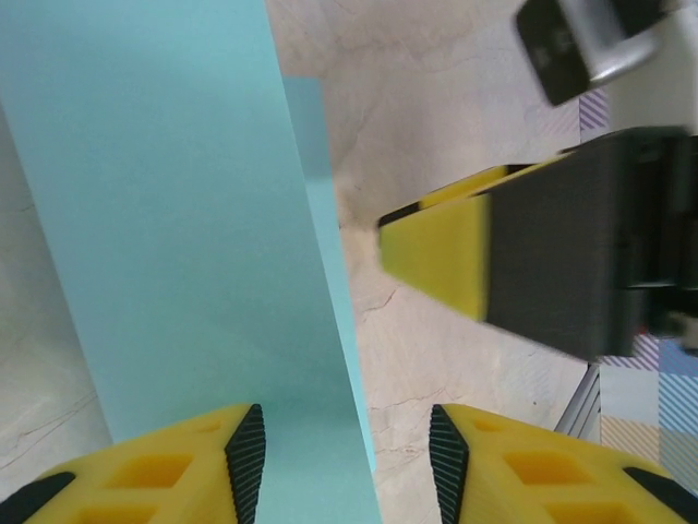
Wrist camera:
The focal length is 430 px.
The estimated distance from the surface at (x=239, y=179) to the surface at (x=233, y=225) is 10 millimeters.
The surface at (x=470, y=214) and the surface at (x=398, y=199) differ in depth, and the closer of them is the surface at (x=470, y=214).
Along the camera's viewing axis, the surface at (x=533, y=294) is 114 millimeters out.
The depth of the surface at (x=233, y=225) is 91 millimeters.
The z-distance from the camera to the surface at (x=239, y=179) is 89 millimeters.
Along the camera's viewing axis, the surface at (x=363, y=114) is 208 millimeters out.
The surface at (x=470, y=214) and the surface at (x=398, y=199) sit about 119 millimeters from each other.
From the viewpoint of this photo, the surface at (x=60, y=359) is 113 millimeters away.
